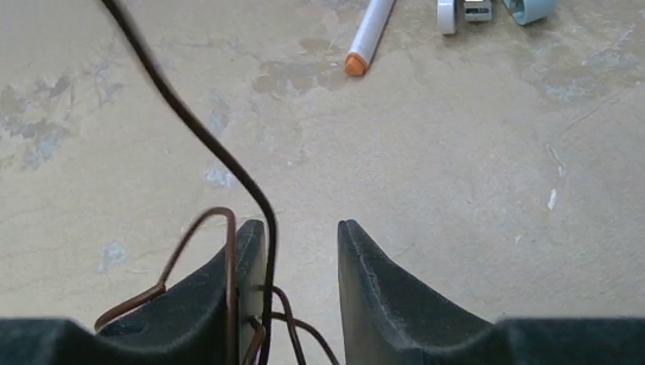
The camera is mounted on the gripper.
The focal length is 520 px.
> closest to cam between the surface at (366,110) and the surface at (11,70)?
surface at (366,110)
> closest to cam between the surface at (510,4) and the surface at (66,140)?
surface at (510,4)
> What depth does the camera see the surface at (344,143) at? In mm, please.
262
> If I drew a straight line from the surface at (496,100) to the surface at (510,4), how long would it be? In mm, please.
53
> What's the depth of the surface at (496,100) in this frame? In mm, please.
251
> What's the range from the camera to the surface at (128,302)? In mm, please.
247
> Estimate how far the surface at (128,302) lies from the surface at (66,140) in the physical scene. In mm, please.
134
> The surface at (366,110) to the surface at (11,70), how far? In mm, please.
289
